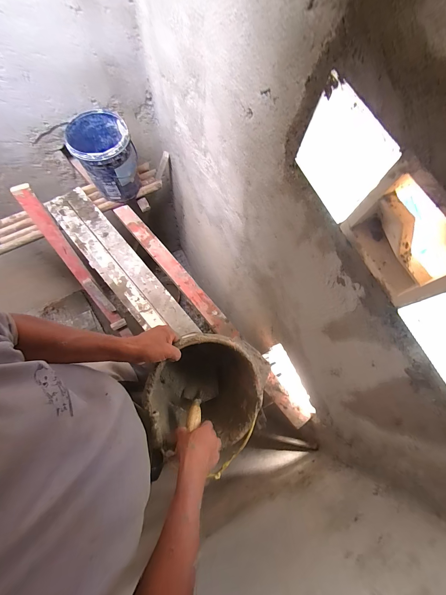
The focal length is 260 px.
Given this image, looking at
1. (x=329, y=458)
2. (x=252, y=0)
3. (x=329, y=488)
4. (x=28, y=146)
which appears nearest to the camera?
(x=252, y=0)

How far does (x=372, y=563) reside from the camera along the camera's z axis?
0.609 meters

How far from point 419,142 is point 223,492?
154.0 cm

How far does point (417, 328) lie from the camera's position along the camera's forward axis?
50.2 centimetres

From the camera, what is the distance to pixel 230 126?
0.780 meters

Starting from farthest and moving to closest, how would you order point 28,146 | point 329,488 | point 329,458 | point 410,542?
point 28,146 → point 329,458 → point 329,488 → point 410,542

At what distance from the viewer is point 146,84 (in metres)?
1.270

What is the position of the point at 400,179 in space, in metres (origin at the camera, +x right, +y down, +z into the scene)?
(0.275, -0.183, 0.401)

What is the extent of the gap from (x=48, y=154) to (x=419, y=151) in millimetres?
1690

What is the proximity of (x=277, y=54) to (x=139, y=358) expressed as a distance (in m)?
0.646

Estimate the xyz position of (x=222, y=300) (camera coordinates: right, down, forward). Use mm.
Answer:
(-5, 31, 2315)

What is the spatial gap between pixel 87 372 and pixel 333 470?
109.4 cm

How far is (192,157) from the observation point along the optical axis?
1.241 meters

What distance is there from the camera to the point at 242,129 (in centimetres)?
73.3

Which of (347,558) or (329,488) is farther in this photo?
(329,488)

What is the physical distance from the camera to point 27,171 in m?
1.425

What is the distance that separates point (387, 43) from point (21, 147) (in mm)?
1620

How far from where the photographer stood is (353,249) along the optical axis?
54.2 cm

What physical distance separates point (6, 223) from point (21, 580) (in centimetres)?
168.6

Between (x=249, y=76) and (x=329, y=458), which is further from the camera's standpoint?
(x=329, y=458)

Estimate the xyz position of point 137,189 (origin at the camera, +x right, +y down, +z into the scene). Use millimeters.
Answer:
(-491, -624, 1491)

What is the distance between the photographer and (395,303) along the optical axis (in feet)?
1.629
